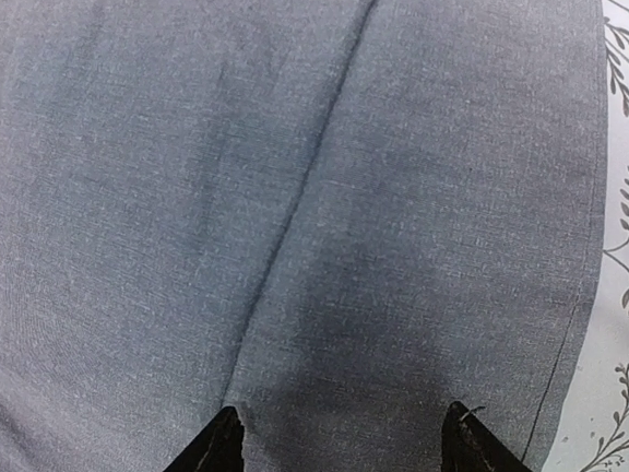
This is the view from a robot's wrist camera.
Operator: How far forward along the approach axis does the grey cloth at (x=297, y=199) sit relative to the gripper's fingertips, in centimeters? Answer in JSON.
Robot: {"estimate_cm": 3.3}
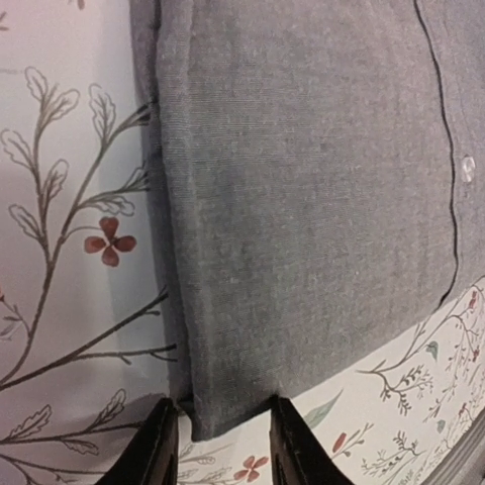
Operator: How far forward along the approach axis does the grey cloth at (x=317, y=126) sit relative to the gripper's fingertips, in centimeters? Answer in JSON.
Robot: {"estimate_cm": 4.0}
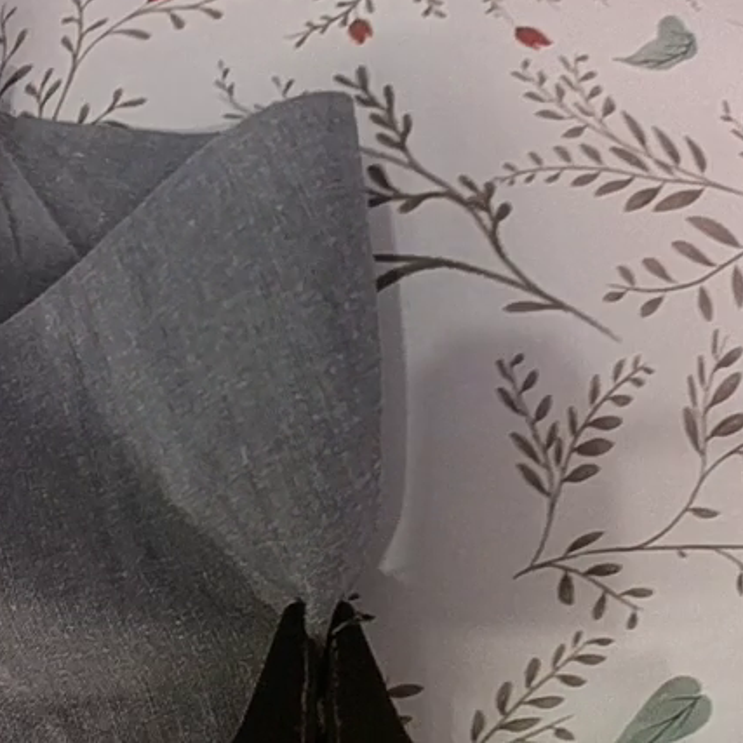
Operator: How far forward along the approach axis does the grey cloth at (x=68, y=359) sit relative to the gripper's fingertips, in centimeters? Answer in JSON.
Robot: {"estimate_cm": 4.5}
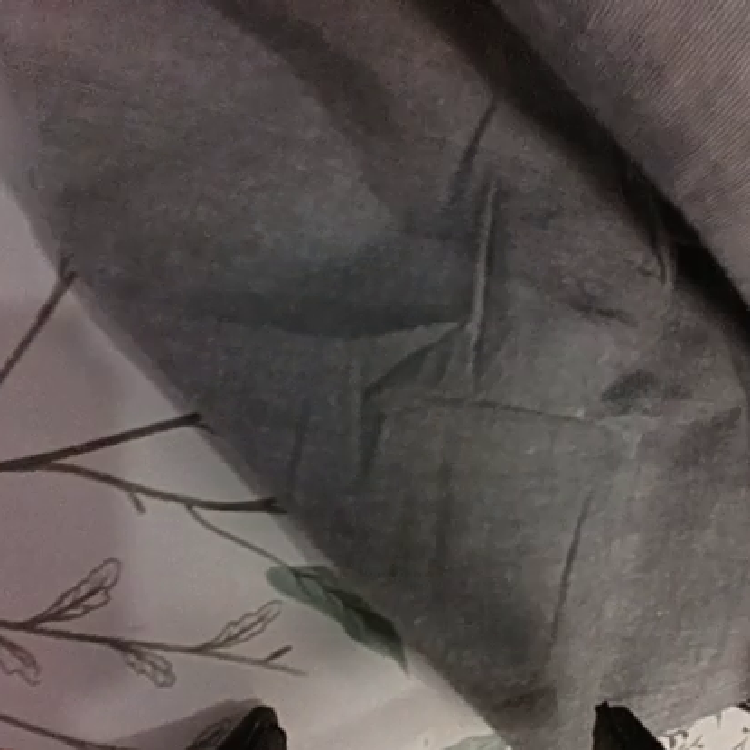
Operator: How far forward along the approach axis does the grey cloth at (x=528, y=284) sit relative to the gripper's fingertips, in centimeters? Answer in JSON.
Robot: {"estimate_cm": 3.3}
